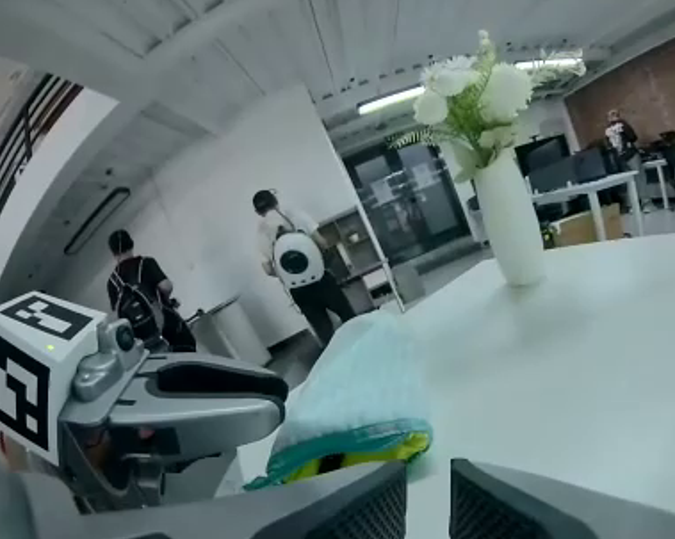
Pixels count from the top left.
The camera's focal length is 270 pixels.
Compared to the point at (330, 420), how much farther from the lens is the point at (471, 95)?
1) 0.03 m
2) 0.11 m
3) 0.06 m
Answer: 2
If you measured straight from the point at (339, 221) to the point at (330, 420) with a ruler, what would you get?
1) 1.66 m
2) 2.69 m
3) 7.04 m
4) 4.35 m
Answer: 2
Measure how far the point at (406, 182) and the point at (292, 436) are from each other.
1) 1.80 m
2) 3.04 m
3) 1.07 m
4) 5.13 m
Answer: 4
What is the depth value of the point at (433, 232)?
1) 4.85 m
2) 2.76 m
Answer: 1
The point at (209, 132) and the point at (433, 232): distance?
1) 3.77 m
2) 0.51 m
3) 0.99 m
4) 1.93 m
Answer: 1
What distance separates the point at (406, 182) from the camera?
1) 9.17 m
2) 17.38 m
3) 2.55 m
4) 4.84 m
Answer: 4
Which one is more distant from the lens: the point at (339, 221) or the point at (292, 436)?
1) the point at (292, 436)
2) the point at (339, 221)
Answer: 2
